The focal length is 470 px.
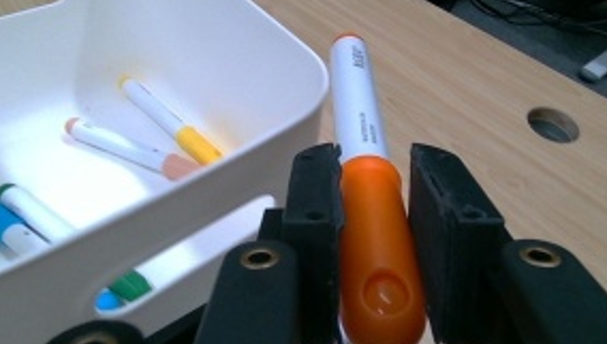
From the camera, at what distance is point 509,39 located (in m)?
1.68

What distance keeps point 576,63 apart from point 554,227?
1.57m

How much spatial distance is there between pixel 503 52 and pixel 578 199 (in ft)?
0.66

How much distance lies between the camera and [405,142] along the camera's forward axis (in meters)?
0.39

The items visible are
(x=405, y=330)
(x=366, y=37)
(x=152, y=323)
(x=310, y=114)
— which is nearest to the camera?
(x=405, y=330)

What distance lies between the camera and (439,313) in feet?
0.27

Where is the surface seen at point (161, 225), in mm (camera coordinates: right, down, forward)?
(-51, 19, 173)

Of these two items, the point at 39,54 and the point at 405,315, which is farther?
the point at 39,54

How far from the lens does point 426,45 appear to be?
1.601ft

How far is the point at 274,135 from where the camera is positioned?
0.18 m

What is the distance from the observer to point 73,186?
1.113 feet

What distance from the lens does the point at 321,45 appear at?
18.78 inches

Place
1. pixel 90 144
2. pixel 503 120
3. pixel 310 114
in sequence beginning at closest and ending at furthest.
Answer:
pixel 310 114 < pixel 90 144 < pixel 503 120

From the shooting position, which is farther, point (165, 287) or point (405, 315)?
point (165, 287)

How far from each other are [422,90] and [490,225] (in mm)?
383

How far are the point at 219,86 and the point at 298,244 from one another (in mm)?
273

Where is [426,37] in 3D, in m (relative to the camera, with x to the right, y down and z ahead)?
(0.136, -0.149, 0.498)

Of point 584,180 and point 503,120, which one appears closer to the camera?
point 584,180

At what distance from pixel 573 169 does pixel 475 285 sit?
1.198ft

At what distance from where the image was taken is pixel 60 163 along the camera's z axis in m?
0.35

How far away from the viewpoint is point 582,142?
403mm

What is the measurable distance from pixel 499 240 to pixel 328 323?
0.03 meters

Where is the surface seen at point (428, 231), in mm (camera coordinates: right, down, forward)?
(23, 11, 86)
